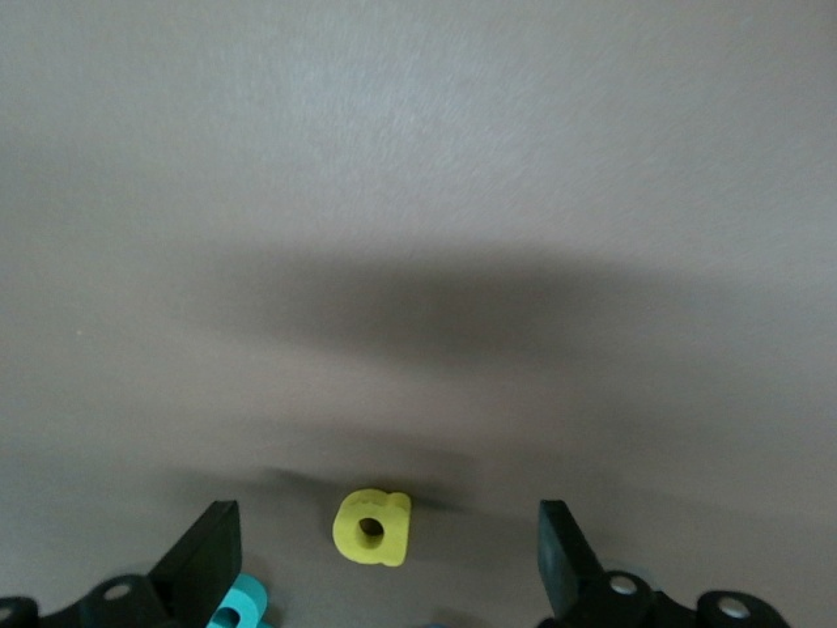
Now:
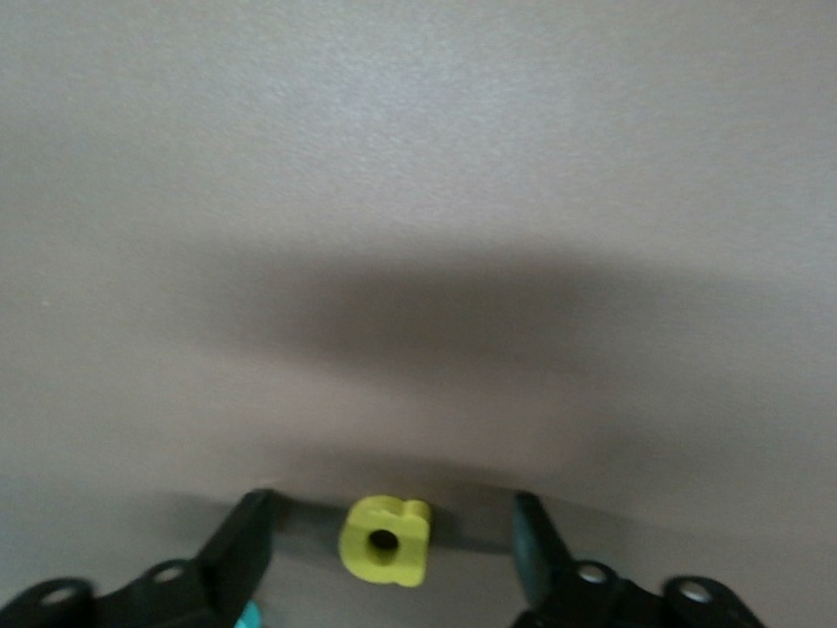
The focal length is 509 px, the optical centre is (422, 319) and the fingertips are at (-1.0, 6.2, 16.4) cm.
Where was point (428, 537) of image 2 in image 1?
[411, 522]
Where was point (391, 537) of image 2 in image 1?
[377, 524]
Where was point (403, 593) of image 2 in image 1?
[389, 572]
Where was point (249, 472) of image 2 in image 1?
[251, 450]
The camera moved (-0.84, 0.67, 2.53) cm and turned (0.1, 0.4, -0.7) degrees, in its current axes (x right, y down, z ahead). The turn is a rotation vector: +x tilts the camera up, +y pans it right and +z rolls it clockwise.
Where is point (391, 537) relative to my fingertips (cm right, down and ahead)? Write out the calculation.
Same point in image 1: (377, 524)
Lens distortion: small
Without the rotation = (377, 524) rotated by (-0.1, -0.4, 0.7) degrees = (371, 525)
Parallax in x = 371 − 391 = -20 px
Pixels from centre = 371 − 422 = -51 px
Depth = (focal length × move right − pixels from centre × move ahead) ÷ parallax = (509 × (-0.84) − (-51) × 2.53) ÷ (-20) = (-427.56 − (-129.03)) ÷ (-20) = -298.53 ÷ (-20) = 14.9 cm
Right of the camera = (x − centre x) × depth ÷ focal length = (391 − 422) × 14.9 ÷ 509 = -0.9 cm
Down from the camera = (y − centre y) × depth ÷ focal length = (537 − 319) × 14.9 ÷ 509 = 6.4 cm
Offset = (right, down, depth) − fingertips = (-0.9, 6.4, 14.9) − (-1.0, 6.2, 16.4) = (0.1, 0.2, -1.5) cm
Between the fingers? yes
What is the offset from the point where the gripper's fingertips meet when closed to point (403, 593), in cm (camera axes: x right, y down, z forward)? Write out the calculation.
Same point in image 1: (389, 572)
Lens distortion: small
Without the rotation = (389, 572) rotated by (-0.1, -0.4, 0.7) degrees = (382, 573)
Parallax in x = 382 − 403 = -21 px
Pixels from centre = 382 − 422 = -40 px
Depth = (focal length × move right − pixels from centre × move ahead) ÷ parallax = (509 × (-0.84) − (-40) × 2.53) ÷ (-21) = (-427.56 − (-101.2)) ÷ (-21) = -326.36 ÷ (-21) = 15.5 cm
Right of the camera = (x − centre x) × depth ÷ focal length = (403 − 422) × 15.5 ÷ 509 = -0.6 cm
Down from the camera = (y − centre y) × depth ÷ focal length = (593 − 319) × 15.5 ÷ 509 = 8.3 cm
Offset = (right, down, depth) − fingertips = (-0.6, 8.3, 15.5) − (-1.0, 6.2, 16.4) = (0.4, 2.1, -0.9) cm
Between the fingers? no
